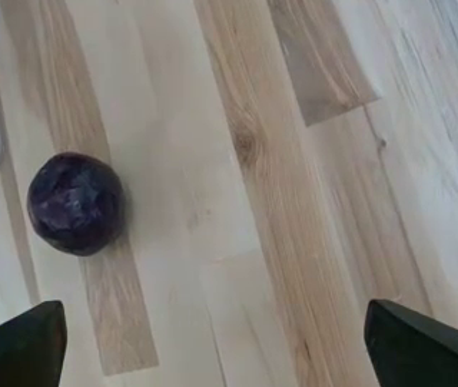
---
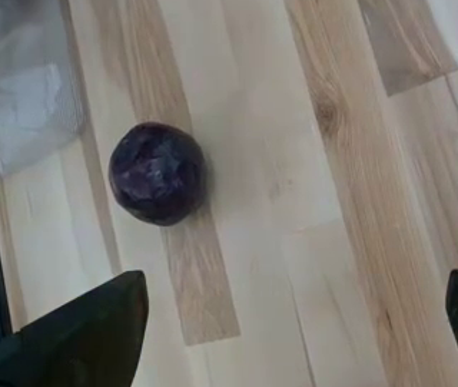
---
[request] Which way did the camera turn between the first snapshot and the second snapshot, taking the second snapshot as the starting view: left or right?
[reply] Right
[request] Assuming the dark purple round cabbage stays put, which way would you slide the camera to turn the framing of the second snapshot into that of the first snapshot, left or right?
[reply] Right
